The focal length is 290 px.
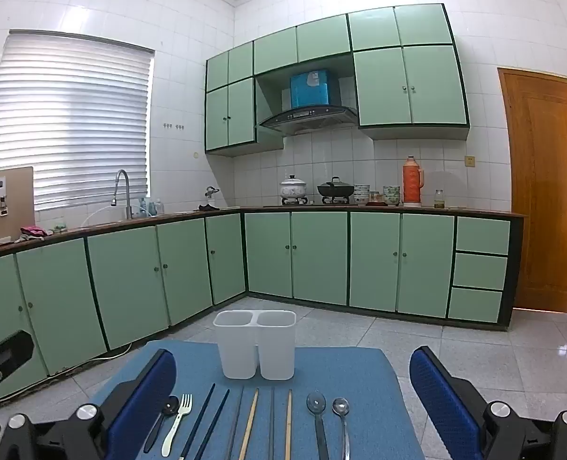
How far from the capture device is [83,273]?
4.241 ft

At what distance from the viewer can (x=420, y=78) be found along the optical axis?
1.663 meters

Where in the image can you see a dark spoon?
(319, 427)

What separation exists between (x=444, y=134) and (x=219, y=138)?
197.0 cm

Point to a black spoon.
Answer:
(161, 422)

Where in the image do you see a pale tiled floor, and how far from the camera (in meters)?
(505, 361), 1.135 meters

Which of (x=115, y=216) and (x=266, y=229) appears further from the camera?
(x=266, y=229)

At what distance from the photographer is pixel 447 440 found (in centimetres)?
6.6

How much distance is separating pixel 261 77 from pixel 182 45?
3.144 feet

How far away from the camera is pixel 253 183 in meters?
3.067

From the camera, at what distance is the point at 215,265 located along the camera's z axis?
7.240ft

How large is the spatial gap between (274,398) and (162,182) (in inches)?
90.43

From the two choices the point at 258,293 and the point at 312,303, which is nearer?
the point at 312,303

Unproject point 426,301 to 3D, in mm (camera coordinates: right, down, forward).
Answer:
(956, 458, 1732)

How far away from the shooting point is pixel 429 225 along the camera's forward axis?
1680 millimetres

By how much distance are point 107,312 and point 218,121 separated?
78.33 inches

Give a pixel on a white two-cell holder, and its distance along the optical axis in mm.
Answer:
(255, 347), 508 mm

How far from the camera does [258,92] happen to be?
8.033ft

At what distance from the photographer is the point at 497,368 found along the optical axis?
3.573 ft

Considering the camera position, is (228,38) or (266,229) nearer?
(266,229)

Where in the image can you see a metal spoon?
(342,427)

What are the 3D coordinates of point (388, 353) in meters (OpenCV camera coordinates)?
(0.586, 0.677, 1.435)
